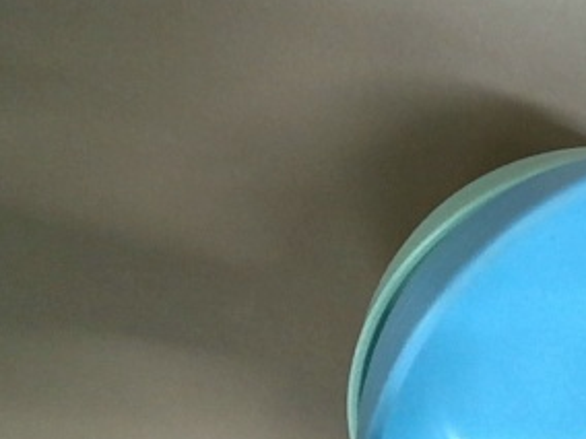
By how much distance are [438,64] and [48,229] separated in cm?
12.5

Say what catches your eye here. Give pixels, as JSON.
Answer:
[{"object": "green bowl", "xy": [426, 240]}]

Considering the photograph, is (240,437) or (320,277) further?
(240,437)

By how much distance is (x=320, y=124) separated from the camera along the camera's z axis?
0.777 ft

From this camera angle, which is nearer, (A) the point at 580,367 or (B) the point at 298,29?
(A) the point at 580,367

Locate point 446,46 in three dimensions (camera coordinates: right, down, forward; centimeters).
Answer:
(4.4, -5.0, 22.6)

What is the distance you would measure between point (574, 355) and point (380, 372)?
5.8cm

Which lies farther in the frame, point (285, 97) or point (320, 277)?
point (320, 277)

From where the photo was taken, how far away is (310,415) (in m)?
0.277

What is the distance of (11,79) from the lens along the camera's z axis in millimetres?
234

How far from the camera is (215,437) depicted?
28.0 cm

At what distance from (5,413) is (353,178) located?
138mm

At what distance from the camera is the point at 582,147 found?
23.6 centimetres

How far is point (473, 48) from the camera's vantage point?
0.226m

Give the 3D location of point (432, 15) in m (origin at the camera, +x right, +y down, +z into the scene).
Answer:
(0.040, -0.058, 0.223)

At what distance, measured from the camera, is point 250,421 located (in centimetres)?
27.8

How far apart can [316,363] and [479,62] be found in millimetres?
112

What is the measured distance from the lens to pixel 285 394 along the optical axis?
0.273 m
